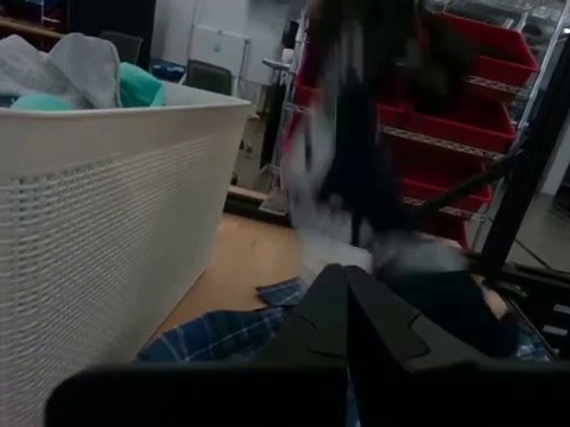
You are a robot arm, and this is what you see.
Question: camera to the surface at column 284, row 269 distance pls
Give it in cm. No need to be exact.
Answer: It's about 55 centimeters away.

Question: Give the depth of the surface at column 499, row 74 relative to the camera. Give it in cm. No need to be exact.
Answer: Close to 142 centimeters.

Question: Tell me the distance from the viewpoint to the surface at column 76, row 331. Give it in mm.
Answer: 221 millimeters from the camera.

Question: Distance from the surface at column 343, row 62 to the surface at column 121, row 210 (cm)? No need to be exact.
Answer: That's roughly 17 centimeters.

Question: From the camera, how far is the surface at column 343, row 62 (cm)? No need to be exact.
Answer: Around 26 centimeters.

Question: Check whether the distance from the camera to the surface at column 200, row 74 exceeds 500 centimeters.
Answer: No

